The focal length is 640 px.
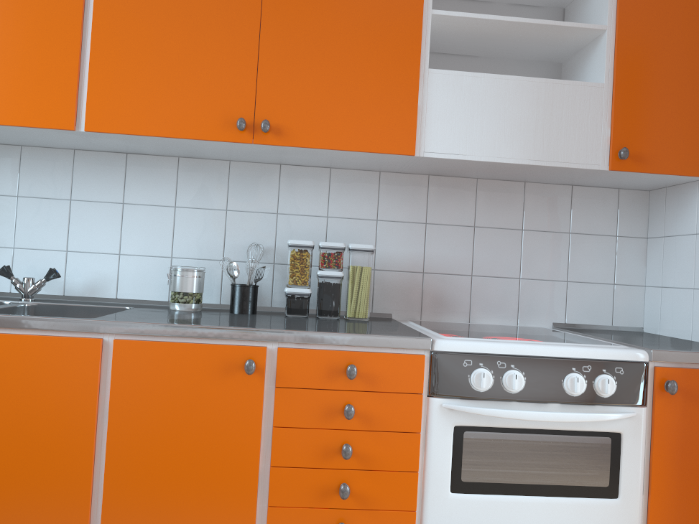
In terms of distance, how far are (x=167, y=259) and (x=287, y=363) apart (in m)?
0.85

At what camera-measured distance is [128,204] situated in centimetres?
231

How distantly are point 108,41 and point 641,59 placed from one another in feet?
5.64

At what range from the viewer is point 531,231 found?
2.45 meters

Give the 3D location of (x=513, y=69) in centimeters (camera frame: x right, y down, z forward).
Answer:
(63, -74, 245)

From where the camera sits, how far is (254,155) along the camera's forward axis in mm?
2207

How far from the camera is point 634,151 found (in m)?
2.11

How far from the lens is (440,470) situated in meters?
1.72

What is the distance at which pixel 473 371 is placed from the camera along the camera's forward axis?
1727 millimetres

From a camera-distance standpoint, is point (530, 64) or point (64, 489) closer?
point (64, 489)

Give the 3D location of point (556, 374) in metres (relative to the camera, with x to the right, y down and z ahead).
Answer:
(0.56, 0.31, 1.75)

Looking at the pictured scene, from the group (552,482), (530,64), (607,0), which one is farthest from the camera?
(530,64)

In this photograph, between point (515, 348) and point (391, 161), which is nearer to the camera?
point (515, 348)

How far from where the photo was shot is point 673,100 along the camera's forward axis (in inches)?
83.7

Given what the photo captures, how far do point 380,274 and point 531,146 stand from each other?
71 centimetres

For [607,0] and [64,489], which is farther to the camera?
[607,0]

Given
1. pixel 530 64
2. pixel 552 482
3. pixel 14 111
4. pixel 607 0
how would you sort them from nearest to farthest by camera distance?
pixel 552 482
pixel 14 111
pixel 607 0
pixel 530 64

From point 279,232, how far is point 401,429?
940mm

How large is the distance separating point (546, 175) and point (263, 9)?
3.70 feet

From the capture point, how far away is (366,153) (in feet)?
6.72

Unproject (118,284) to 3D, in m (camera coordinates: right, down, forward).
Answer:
(-0.84, 0.08, 2.30)

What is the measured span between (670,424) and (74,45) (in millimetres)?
2076

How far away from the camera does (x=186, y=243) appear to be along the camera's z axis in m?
2.32
